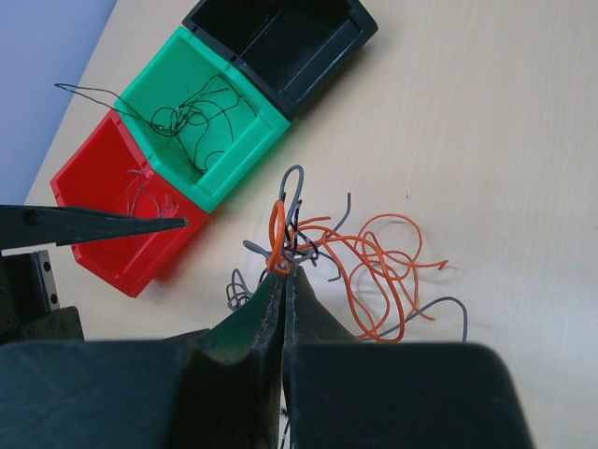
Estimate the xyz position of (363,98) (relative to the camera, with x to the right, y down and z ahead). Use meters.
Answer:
(0.061, -0.124, 0.356)

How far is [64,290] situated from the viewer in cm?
49.3

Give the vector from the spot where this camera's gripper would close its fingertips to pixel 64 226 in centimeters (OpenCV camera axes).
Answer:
(-11.2, -1.9, 3.2)

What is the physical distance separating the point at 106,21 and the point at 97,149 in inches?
19.06

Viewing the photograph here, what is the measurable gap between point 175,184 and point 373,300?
21.1 centimetres

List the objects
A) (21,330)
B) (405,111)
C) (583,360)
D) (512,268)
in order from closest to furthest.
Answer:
(21,330)
(583,360)
(512,268)
(405,111)

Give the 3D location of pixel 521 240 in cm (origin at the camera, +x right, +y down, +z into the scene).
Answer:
(15.3, 0.9, 25.4)

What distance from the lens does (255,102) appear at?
0.345 metres

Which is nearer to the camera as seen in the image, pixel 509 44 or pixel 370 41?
pixel 509 44

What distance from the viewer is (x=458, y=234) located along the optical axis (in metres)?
0.275

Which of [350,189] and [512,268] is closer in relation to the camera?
[512,268]

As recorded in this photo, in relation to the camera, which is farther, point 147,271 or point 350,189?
point 147,271

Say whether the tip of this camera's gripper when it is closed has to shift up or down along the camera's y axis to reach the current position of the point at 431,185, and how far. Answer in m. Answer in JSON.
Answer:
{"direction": "up", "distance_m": 0.053}

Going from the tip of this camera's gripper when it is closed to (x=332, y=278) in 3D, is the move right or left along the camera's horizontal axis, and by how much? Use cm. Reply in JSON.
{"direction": "right", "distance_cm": 3.2}

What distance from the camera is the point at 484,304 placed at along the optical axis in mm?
252

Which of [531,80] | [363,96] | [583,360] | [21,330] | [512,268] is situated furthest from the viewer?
[363,96]

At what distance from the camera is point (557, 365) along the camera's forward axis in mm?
223

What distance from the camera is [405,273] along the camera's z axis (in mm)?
285

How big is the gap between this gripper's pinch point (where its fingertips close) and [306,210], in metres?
0.202

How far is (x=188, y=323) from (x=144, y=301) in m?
0.075

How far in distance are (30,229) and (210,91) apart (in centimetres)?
33.3

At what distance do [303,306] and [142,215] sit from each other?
0.406 m

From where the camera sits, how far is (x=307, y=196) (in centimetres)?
35.1

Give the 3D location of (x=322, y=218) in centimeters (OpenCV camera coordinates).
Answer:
(2.0, -0.8, 33.4)

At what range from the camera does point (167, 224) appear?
8.60 inches

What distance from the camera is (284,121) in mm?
352

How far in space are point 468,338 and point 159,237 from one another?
288 mm
